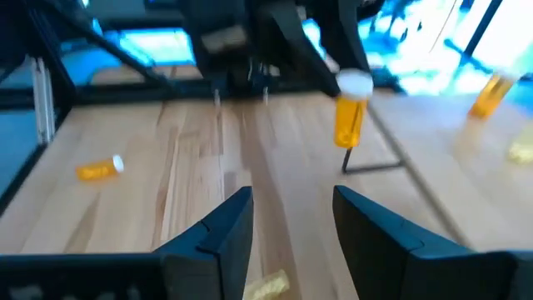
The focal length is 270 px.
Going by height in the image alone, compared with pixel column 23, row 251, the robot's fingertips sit higher.
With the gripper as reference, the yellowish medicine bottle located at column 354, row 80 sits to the right.
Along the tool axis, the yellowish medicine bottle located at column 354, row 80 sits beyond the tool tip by 11.5 cm.
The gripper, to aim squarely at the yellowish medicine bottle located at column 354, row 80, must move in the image up.
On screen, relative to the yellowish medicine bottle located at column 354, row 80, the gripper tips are lower.
